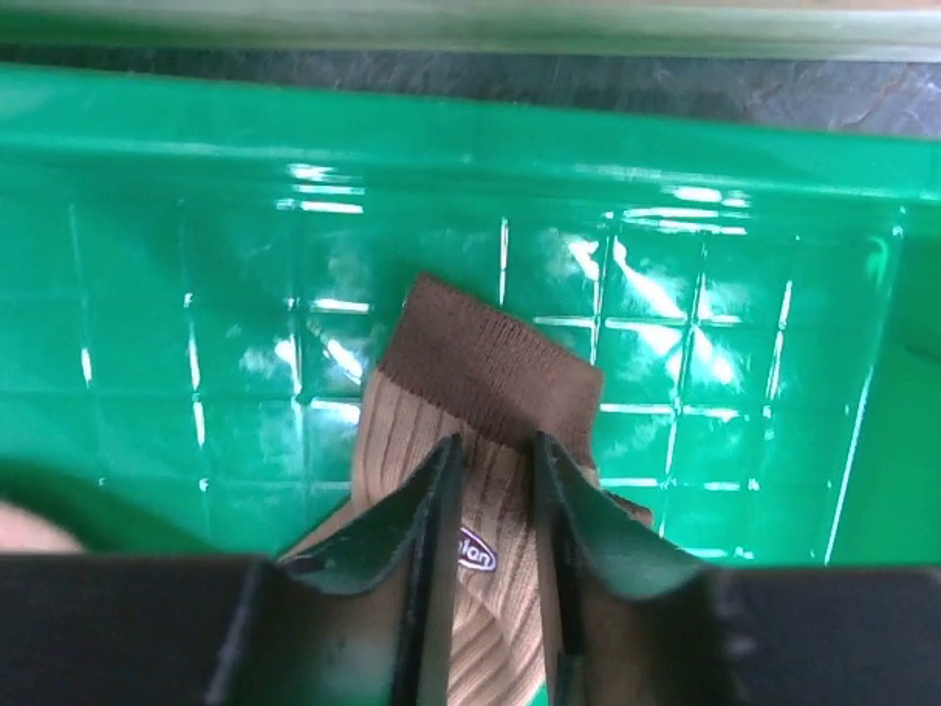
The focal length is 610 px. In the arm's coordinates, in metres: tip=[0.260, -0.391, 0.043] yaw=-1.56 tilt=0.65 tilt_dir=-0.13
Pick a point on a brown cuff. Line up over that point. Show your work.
Brown cuff: pixel (488, 364)
Spot straight below the gripper: (495, 443)
Error right in the image ≈ -0.002 m
Error up in the image ≈ 0.019 m
Image right, in the arm's axes = (cos(yaw), sin(yaw)) = (cos(-1.56), sin(-1.56)) = (0.011, -1.000)
Image up, in the arm's axes = (-sin(yaw), cos(yaw)) = (1.000, 0.011)
Move = error right × image right + error up × image up = -0.002 × (0.011, -1.000) + 0.019 × (1.000, 0.011) = (0.019, 0.002) m
New position = tip + move = (0.260, -0.391) + (0.019, 0.002) = (0.279, -0.389) m
Distance to move = √(0.019² + 0.002²) = 0.019 m
Lined up to begin with (within 0.02 m)? 0.019 < 0.02, so yes
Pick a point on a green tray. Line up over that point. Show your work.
Green tray: pixel (186, 233)
Spot straight below the gripper: (495, 443)
Error right in the image ≈ -0.077 m
Error up in the image ≈ 0.053 m
Image right, in the arm's axes = (cos(yaw), sin(yaw)) = (cos(-1.56), sin(-1.56)) = (0.011, -1.000)
Image up, in the arm's axes = (-sin(yaw), cos(yaw)) = (1.000, 0.011)
Move = error right × image right + error up × image up = -0.077 × (0.011, -1.000) + 0.053 × (1.000, 0.011) = (0.052, 0.078) m
New position = tip + move = (0.260, -0.391) + (0.052, 0.078) = (0.312, -0.313) m
Distance to move = √(0.052² + 0.078²) = 0.094 m
Lined up to begin with (within 0.02 m)? 0.094 ≥ 0.02, so no
